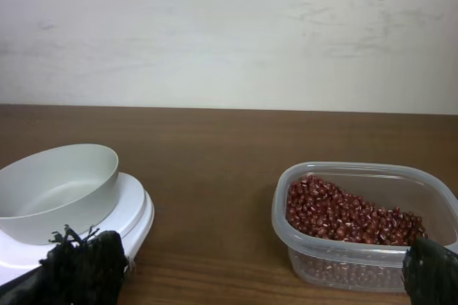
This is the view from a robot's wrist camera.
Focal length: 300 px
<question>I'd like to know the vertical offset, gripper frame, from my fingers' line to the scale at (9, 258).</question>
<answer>13.5 cm down</answer>
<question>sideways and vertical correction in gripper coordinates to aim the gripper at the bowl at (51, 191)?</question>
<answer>24.6 cm left / 11.8 cm down</answer>
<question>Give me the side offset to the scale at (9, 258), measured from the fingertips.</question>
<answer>23.4 cm left</answer>
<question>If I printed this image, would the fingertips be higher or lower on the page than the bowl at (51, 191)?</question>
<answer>Lower</answer>
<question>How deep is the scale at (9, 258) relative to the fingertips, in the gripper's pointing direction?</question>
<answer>About 12.3 cm</answer>
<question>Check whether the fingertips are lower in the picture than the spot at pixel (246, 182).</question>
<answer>Yes</answer>
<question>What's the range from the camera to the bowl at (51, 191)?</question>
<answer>About 32.9 cm</answer>
